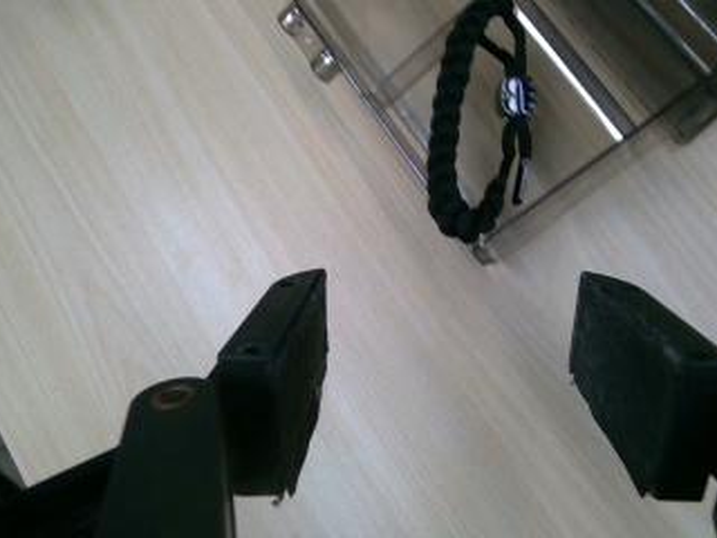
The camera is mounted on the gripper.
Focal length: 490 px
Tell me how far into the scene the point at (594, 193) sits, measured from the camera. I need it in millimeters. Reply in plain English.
Somewhere near 193mm.
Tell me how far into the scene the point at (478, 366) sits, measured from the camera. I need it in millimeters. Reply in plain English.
Somewhere near 196mm.
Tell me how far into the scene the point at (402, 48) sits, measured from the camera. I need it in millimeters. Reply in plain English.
Somewhere near 217mm.
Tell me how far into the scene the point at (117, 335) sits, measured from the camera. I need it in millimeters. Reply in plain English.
Somewhere near 231mm.
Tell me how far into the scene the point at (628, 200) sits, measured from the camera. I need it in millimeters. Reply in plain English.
Somewhere near 190mm.
